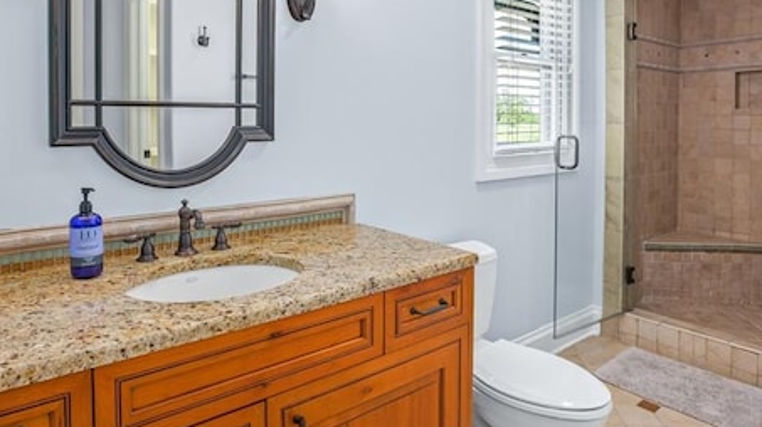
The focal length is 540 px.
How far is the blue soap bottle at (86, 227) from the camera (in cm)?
129.8
